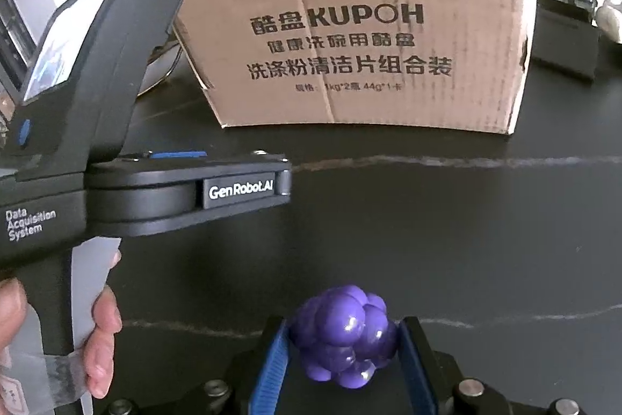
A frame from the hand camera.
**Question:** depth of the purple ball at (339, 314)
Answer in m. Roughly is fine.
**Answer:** 0.10 meters

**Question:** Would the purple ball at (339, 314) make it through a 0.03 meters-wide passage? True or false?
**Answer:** true

